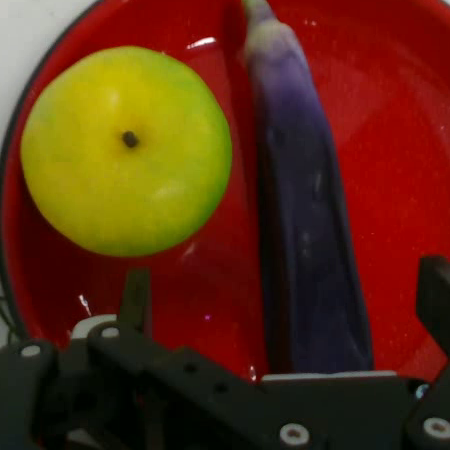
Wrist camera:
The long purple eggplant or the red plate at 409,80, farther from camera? I think the red plate.
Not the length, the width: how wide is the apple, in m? 0.079 meters or so.
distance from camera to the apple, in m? Looks like 0.218 meters.
